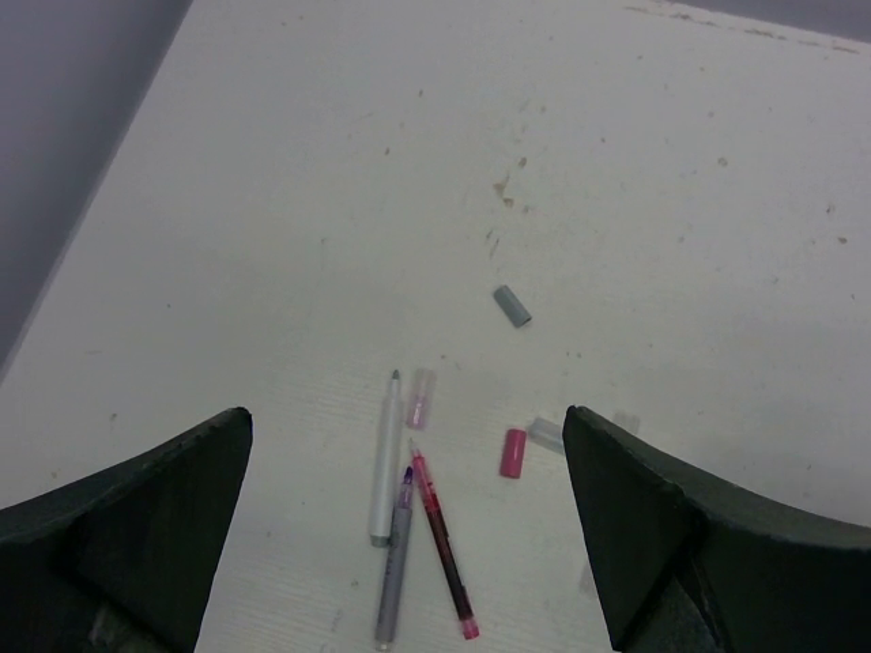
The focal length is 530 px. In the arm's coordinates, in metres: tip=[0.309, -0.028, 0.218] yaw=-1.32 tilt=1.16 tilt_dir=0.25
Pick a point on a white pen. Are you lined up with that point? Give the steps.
White pen: pixel (387, 461)
Where the gripper would land if lowered vertically: (423, 467)
Gap right in the picture ≈ -0.023 m
Gap up in the picture ≈ 0.004 m
Picture right, in the arm's axes = (cos(yaw), sin(yaw)) = (cos(-1.32), sin(-1.32)) = (0.248, -0.969)
Picture up, in the arm's axes = (-sin(yaw), cos(yaw)) = (0.969, 0.248)
Move = gap right × picture right + gap up × picture up = -0.023 × (0.248, -0.969) + 0.004 × (0.969, 0.248) = (-0.002, 0.023) m
New position = tip + move = (0.309, -0.028) + (-0.002, 0.023) = (0.307, -0.005) m
Distance to move = √((-0.002)² + 0.023²) = 0.023 m
Lined up (within 0.02 m)? 0.023 ≥ 0.02, so no
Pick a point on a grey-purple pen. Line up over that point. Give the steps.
Grey-purple pen: pixel (395, 559)
Where the gripper would land if lowered vertically: (423, 467)
Gap right in the picture ≈ -0.016 m
Gap up in the picture ≈ -0.055 m
Picture right, in the arm's axes = (cos(yaw), sin(yaw)) = (cos(-1.32), sin(-1.32)) = (0.248, -0.969)
Picture up, in the arm's axes = (-sin(yaw), cos(yaw)) = (0.969, 0.248)
Move = gap right × picture right + gap up × picture up = -0.016 × (0.248, -0.969) + (-0.055) × (0.969, 0.248) = (-0.057, 0.002) m
New position = tip + move = (0.309, -0.028) + (-0.057, 0.002) = (0.252, -0.026) m
Distance to move = √((-0.057)² + 0.002²) = 0.057 m
Lined up before moving (within 0.02 m)? 0.057 ≥ 0.02, so no
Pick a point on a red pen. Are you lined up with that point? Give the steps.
Red pen: pixel (442, 546)
Where the gripper would land if lowered vertically: (423, 467)
Gap right in the picture ≈ 0.013 m
Gap up in the picture ≈ -0.047 m
Picture right, in the arm's axes = (cos(yaw), sin(yaw)) = (cos(-1.32), sin(-1.32)) = (0.248, -0.969)
Picture up, in the arm's axes = (-sin(yaw), cos(yaw)) = (0.969, 0.248)
Move = gap right × picture right + gap up × picture up = 0.013 × (0.248, -0.969) + (-0.047) × (0.969, 0.248) = (-0.042, -0.024) m
New position = tip + move = (0.309, -0.028) + (-0.042, -0.024) = (0.267, -0.052) m
Distance to move = √((-0.042)² + (-0.024)²) = 0.048 m
Lined up (within 0.02 m)? 0.048 ≥ 0.02, so no
